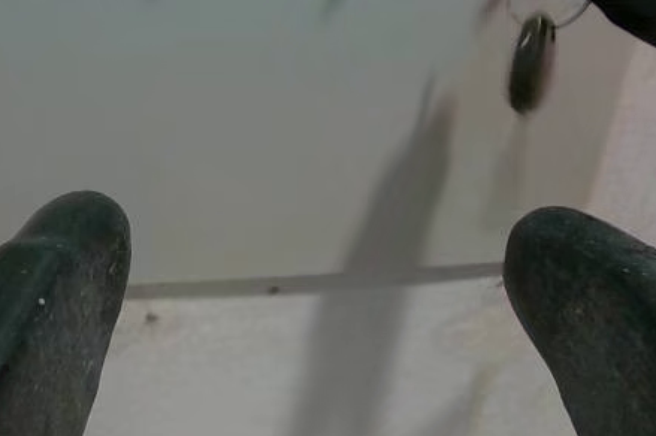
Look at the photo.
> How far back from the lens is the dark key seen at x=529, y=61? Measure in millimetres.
252mm.
